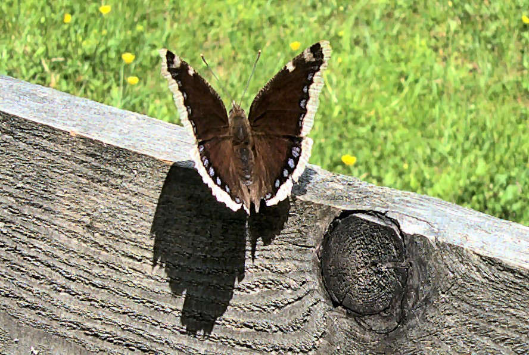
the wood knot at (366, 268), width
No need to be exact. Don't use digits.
one inch
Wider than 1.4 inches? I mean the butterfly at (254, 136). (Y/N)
Y
